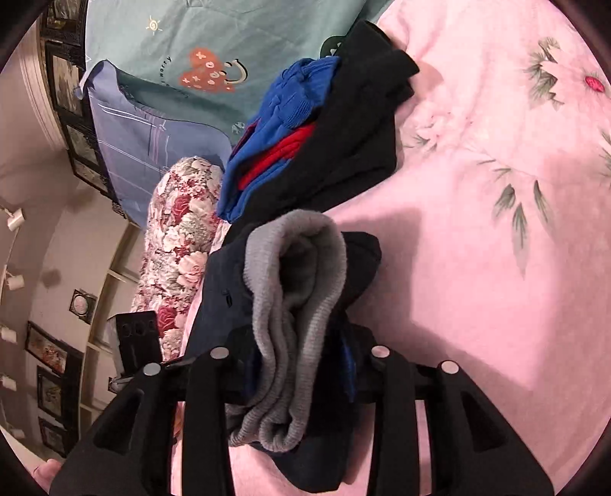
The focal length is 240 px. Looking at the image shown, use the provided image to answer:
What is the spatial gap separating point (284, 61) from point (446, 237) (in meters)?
0.416

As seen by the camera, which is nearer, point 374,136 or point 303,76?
point 374,136

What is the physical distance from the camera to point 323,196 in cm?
17.9

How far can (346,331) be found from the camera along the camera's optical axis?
88 mm

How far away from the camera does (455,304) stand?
79 mm

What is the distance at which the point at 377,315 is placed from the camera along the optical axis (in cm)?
11.2

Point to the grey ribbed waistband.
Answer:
(293, 305)

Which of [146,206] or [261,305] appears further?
[146,206]

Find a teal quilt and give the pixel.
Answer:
(183,46)

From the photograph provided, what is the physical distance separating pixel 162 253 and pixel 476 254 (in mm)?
610

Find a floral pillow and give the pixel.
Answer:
(179, 244)

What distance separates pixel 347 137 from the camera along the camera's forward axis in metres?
0.147

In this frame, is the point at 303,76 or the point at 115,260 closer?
the point at 303,76

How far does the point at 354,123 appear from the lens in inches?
5.55

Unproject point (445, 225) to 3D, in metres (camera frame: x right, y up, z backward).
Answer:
(0.067, 0.011, -0.096)

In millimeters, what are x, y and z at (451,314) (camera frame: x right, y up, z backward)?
(61, -27, -79)

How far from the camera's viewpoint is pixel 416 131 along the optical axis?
0.416 ft

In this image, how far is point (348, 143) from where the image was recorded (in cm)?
14.8

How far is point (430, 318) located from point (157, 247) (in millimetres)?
632
